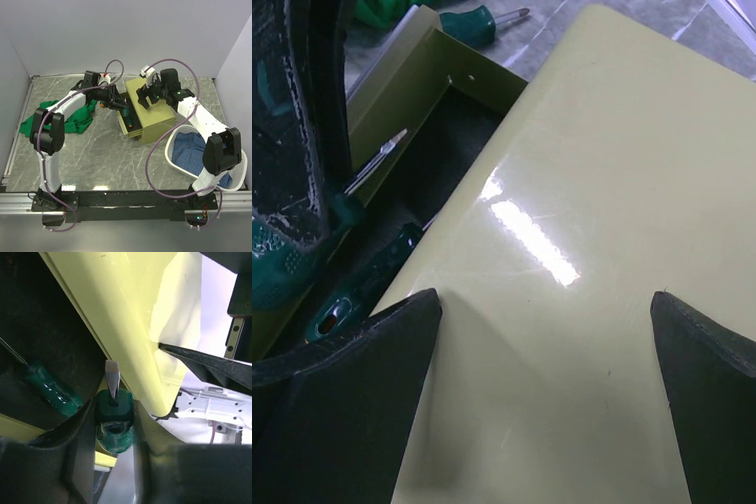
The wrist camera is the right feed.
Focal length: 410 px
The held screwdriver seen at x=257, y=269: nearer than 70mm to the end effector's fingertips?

No.

